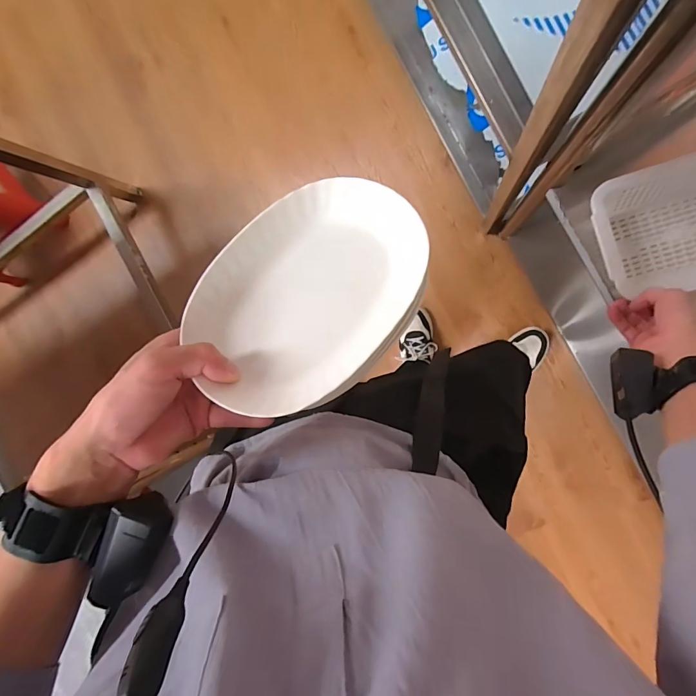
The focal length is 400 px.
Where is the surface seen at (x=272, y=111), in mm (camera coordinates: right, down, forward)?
(-230, -726, 1234)

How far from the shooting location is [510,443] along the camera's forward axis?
1.508ft

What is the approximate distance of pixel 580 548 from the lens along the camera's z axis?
1130 mm

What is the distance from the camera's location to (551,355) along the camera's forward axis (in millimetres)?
1122

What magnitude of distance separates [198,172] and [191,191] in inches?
2.61

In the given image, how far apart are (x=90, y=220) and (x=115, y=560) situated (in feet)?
5.199

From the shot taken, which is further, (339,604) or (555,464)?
(555,464)

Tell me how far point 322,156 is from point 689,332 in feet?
3.484

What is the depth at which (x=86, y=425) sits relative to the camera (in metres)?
0.245

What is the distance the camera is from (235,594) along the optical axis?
192 millimetres

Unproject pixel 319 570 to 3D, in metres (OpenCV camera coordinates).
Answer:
(-0.016, 0.123, 0.222)

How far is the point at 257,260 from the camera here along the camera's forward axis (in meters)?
0.315

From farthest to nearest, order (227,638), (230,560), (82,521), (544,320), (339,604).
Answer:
(544,320), (82,521), (230,560), (339,604), (227,638)

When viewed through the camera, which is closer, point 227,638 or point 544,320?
point 227,638

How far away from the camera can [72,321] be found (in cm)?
163.3

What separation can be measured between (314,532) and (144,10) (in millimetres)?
1700

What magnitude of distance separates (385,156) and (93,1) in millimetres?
1099

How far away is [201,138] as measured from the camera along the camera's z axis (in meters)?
1.314

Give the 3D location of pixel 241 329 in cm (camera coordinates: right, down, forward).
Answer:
(-8.1, -1.4, 30.7)

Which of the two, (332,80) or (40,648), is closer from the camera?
(40,648)

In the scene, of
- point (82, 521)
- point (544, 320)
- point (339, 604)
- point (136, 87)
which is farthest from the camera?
point (136, 87)

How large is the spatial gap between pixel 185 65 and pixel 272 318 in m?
1.396

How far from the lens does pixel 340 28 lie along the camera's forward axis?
3.821ft
